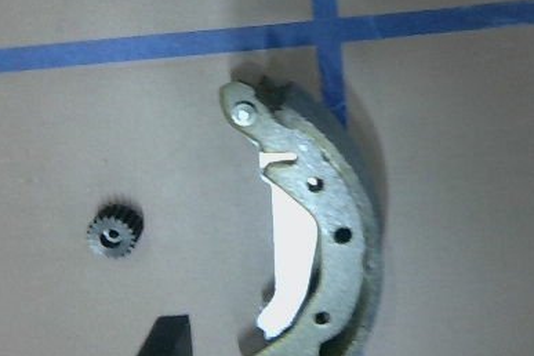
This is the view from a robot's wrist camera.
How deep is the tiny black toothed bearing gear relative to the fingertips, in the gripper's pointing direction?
Roughly 11.0 cm.
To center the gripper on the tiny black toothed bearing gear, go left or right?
Left.
